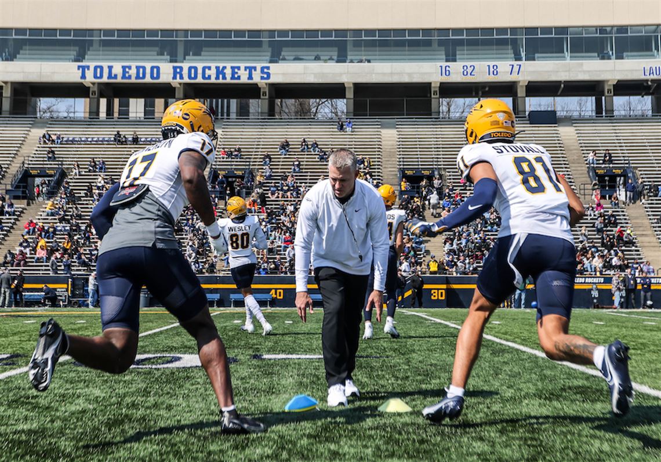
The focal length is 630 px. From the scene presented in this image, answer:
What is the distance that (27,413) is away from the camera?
3.92 metres

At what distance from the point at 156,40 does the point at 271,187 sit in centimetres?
1496

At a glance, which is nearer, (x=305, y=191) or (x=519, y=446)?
(x=519, y=446)

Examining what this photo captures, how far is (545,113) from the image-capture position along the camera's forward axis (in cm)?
3738

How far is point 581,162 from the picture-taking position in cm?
3350

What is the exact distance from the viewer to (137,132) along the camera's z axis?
36.9 metres

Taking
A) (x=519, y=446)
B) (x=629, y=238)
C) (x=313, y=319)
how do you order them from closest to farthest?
(x=519, y=446), (x=313, y=319), (x=629, y=238)

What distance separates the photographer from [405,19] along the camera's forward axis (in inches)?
1538

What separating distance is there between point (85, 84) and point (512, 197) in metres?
39.7

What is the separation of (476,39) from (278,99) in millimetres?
13307

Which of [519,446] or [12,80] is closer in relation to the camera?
[519,446]

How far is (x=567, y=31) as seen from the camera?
38.5 m

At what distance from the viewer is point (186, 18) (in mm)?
39531

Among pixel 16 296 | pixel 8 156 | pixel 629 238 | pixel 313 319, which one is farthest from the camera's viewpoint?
pixel 8 156

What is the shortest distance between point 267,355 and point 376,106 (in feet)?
114

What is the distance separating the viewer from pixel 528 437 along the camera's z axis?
3.38 m

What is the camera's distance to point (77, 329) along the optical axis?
10.3 m

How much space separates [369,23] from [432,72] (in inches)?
199

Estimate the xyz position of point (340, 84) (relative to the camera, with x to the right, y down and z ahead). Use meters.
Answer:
(0.59, -9.10, 39.12)

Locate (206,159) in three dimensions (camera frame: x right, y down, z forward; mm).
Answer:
(-734, -425, 3723)

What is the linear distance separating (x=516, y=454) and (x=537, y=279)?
1068 mm

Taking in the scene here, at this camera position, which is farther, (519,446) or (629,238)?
(629,238)

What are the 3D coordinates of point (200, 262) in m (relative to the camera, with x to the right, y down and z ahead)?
(-5.20, 1.28, 25.31)
